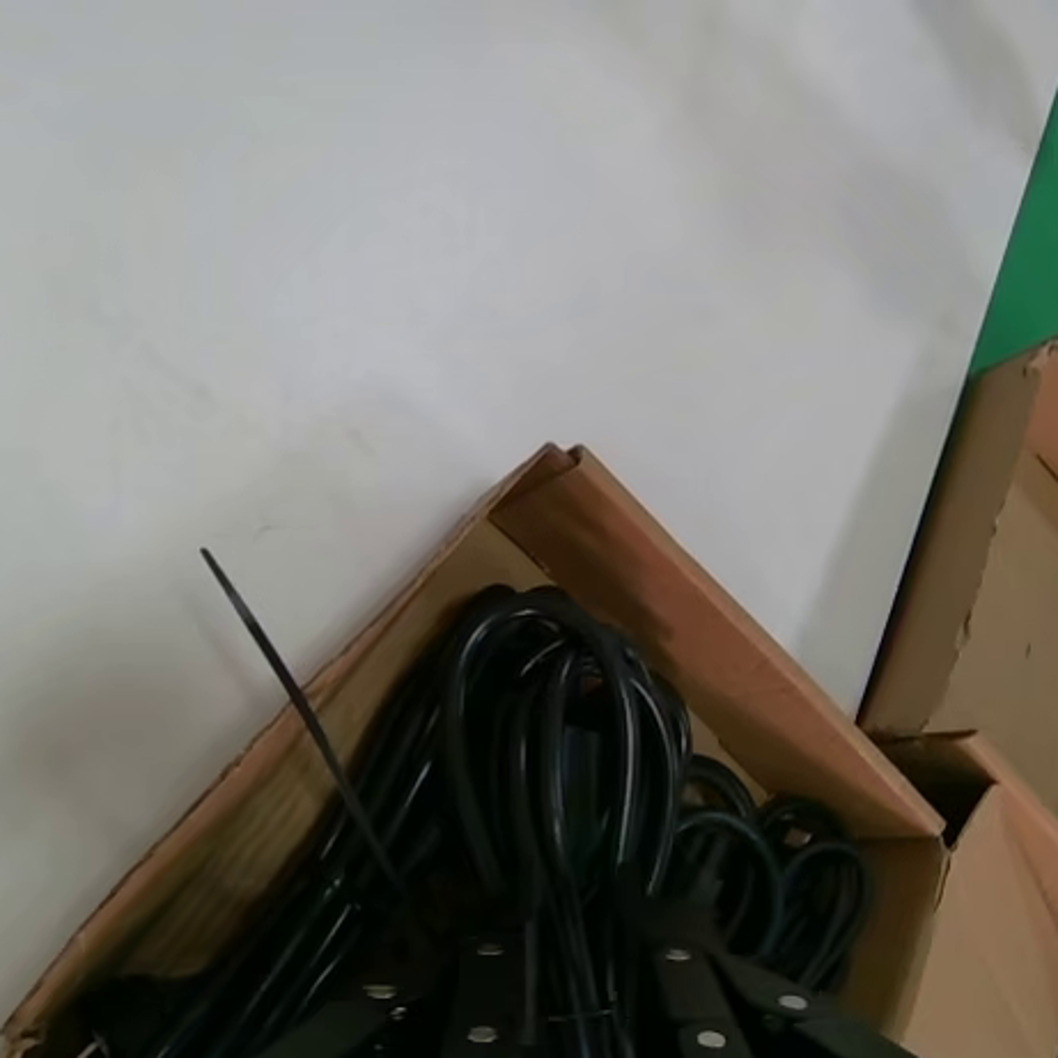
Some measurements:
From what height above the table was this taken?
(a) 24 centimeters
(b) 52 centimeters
(a) 24 centimeters
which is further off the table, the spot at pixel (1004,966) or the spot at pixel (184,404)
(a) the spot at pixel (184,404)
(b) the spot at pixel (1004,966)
(b) the spot at pixel (1004,966)
